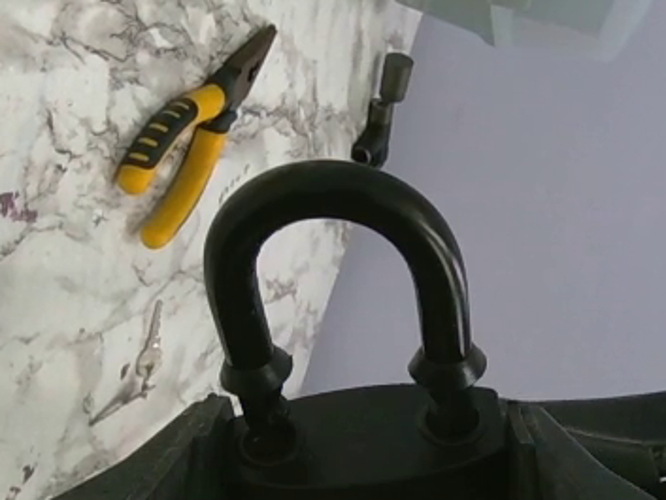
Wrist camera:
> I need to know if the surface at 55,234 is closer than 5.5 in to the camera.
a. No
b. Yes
a
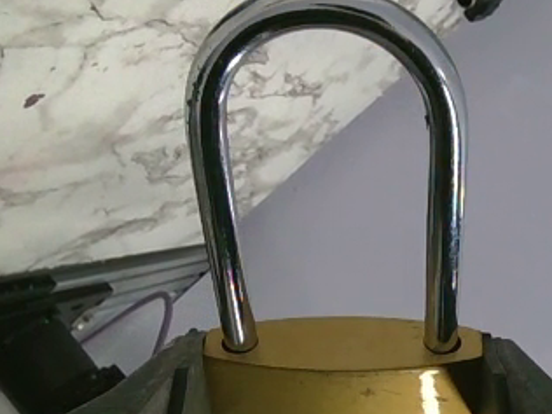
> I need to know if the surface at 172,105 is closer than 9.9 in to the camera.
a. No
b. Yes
a
